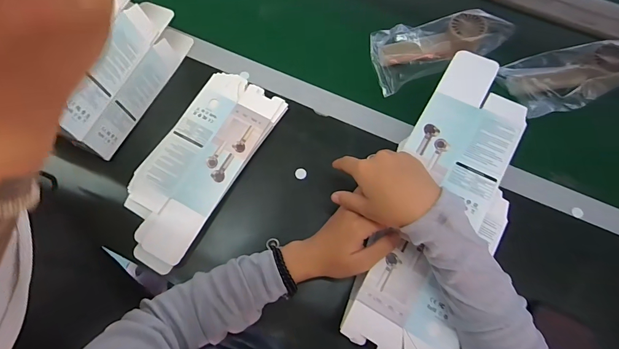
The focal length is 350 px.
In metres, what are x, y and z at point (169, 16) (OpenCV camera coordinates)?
(-0.206, -0.232, 0.516)

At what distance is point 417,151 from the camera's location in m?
0.434

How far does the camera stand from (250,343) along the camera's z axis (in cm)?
51.4

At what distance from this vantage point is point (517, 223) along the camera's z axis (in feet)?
1.560

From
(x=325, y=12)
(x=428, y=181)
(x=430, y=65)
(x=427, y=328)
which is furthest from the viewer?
(x=325, y=12)

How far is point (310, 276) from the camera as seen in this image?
1.312 ft

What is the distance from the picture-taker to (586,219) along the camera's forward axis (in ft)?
1.554

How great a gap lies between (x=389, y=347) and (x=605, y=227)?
339 mm

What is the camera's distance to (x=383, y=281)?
38.4 cm

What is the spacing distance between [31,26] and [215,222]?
381 millimetres

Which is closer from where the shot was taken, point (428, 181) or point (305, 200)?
point (428, 181)

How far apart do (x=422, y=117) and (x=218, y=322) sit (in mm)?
346

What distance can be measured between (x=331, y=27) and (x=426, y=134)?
357 mm

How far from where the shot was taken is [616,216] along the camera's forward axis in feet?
1.512

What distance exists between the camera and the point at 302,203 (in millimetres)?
484

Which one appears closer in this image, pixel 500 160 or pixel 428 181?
pixel 428 181

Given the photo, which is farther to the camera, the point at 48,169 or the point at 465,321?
the point at 48,169

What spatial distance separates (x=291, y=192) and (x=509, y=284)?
0.908 feet

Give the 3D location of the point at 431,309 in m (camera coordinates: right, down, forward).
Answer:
(0.131, 0.146, 0.380)

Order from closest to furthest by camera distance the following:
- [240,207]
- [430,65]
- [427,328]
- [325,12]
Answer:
[427,328], [240,207], [430,65], [325,12]

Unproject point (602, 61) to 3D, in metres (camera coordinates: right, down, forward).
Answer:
(0.414, -0.160, 0.497)

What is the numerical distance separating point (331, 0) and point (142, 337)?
62.7 cm

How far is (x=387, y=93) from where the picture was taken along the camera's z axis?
1.812 ft
